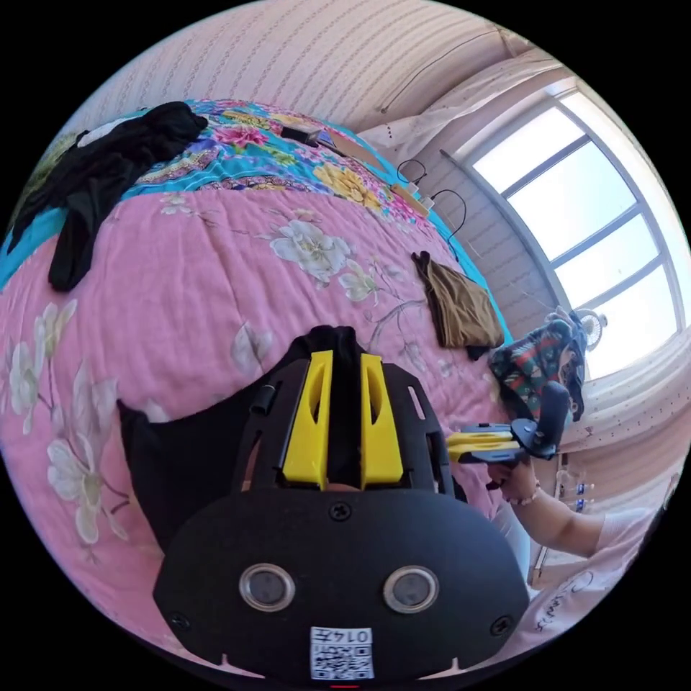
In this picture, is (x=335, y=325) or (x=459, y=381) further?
(x=459, y=381)

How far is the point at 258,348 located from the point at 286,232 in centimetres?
16.2

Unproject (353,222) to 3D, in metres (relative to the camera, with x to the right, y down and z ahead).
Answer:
(0.009, -0.234, 0.322)

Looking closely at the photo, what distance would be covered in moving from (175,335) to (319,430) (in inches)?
5.85

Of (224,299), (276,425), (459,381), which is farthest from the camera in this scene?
(459,381)

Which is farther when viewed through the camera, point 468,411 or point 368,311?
point 468,411

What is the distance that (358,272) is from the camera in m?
0.27

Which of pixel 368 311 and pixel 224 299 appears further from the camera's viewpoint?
pixel 368 311

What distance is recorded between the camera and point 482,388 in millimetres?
373

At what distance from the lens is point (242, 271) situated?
0.18 m

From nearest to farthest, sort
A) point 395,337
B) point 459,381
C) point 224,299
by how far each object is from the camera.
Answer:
point 224,299 → point 395,337 → point 459,381

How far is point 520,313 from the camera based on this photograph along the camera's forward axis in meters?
0.98

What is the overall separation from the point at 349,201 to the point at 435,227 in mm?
457

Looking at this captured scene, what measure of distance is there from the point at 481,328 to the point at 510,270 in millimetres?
1011

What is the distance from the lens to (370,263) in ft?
0.96

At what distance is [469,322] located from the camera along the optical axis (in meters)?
0.38

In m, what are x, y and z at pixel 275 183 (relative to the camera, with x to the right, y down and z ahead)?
(-0.127, -0.290, 0.262)

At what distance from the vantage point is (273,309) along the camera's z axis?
0.18 meters

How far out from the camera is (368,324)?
25.0 cm

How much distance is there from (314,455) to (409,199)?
818mm

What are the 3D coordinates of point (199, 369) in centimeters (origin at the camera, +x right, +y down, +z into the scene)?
(-11.9, 1.3, 13.5)

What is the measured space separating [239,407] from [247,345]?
52mm

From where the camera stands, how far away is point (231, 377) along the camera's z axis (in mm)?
148
